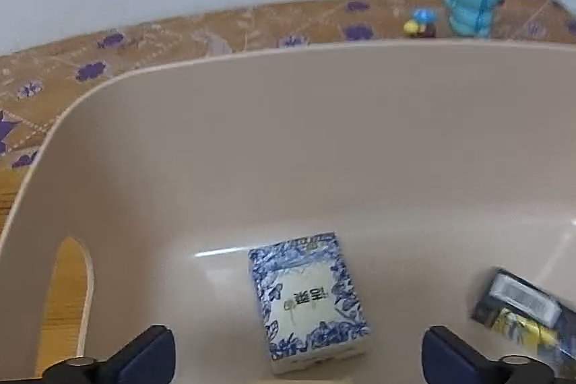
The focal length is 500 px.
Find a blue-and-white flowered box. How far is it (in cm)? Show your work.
Position in the image: (310, 309)
Opposite edges: (261, 312), (353, 290)
Size in pixels = √((353 − 261)² + (312 − 290)²) = 95 px
Actual size ≈ 4.5 cm
Depth = focal length × actual size / size in pixels = 500 × 4.5 / 95 = 23.7 cm
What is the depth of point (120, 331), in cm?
21.5
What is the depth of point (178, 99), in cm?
21.0
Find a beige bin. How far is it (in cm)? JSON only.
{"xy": [449, 160], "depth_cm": 25.2}
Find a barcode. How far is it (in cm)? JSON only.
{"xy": [504, 288], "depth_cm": 23.0}
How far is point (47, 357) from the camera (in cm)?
24.0
